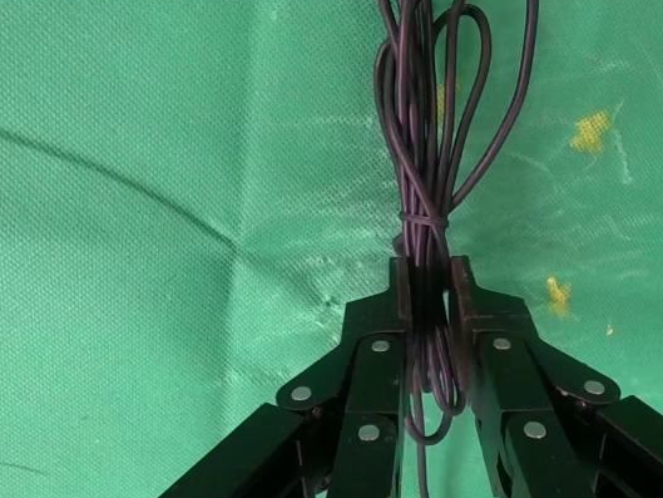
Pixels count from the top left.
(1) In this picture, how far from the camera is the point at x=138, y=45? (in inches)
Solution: 6.8 in from the camera.
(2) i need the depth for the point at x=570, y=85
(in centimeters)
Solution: Estimated at 17.8 cm.
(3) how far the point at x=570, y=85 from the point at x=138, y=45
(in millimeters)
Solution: They're about 138 mm apart.
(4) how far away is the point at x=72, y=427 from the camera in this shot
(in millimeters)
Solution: Its depth is about 203 mm.
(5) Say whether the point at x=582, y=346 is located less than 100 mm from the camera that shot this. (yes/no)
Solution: No.
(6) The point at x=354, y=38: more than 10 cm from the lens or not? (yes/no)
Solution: Yes.
